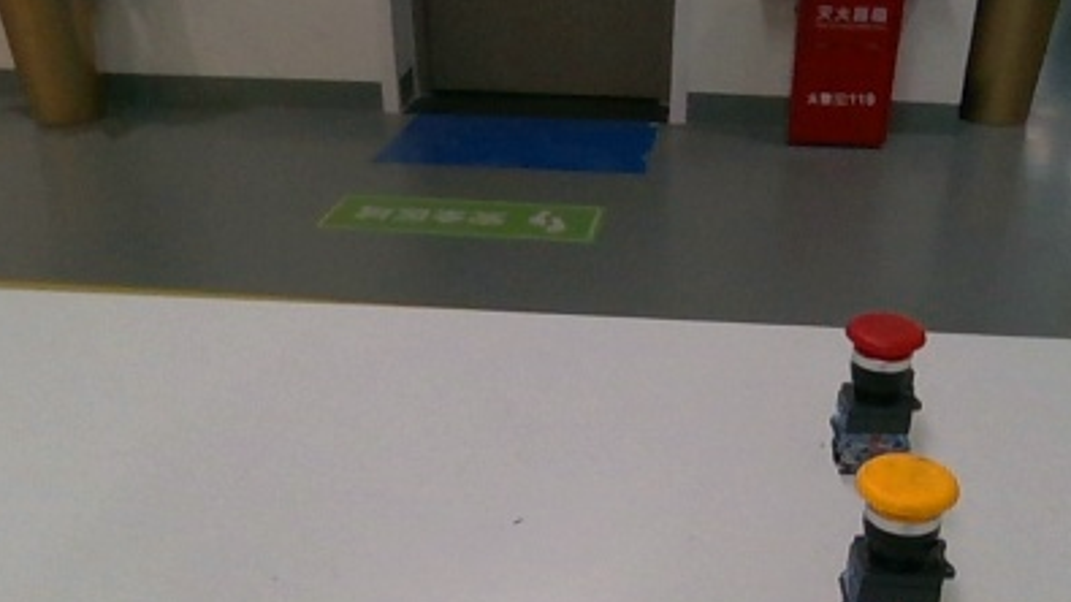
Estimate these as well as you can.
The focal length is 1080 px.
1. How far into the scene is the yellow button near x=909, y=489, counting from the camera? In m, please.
~0.396 m
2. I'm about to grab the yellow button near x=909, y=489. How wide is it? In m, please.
~0.037 m
